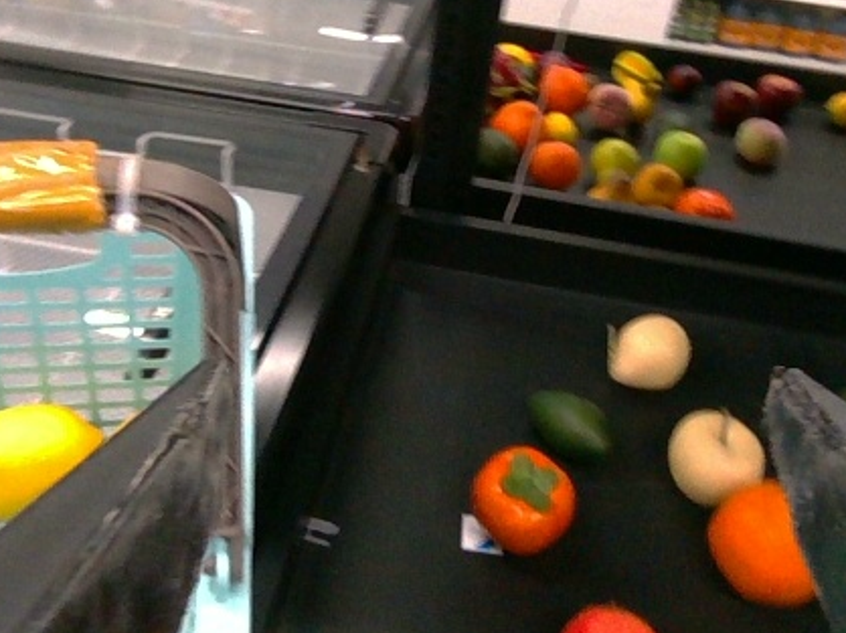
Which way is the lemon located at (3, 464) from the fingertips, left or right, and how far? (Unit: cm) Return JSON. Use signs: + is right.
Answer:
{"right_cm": -24.2}
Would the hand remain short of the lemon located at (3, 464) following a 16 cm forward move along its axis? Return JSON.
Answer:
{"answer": true}
